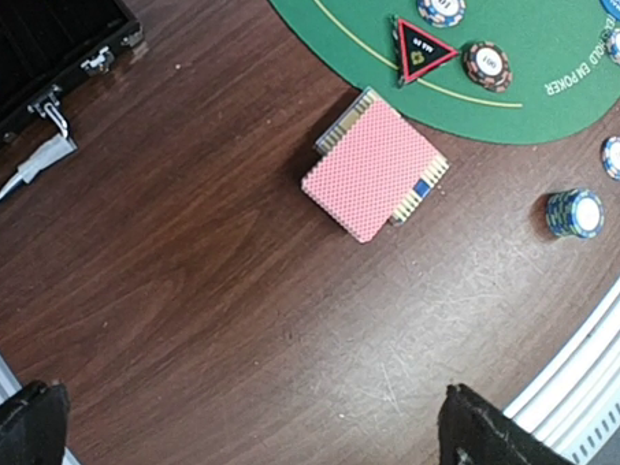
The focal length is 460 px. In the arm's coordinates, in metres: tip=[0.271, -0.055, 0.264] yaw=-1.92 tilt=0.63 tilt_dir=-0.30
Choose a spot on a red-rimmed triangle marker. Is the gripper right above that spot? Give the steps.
Red-rimmed triangle marker: at (424, 54)
Spot straight below the gripper: (261, 314)
Gap right in the picture ≈ 0.142 m
Gap up in the picture ≈ 0.211 m
Picture right, in the arm's axes = (cos(yaw), sin(yaw)) = (cos(-1.92), sin(-1.92)) = (-0.342, -0.940)
Picture up, in the arm's axes = (-sin(yaw), cos(yaw)) = (0.940, -0.342)
Move = gap right × picture right + gap up × picture up = 0.142 × (-0.342, -0.940) + 0.211 × (0.940, -0.342) = (0.150, -0.206) m
Goal = tip + move = (0.271, -0.055) + (0.150, -0.206) = (0.421, -0.261) m
Distance to move = √(0.150² + (-0.206)²) = 0.255 m
Lined up (within 0.02 m)? 0.255 ≥ 0.02, so no
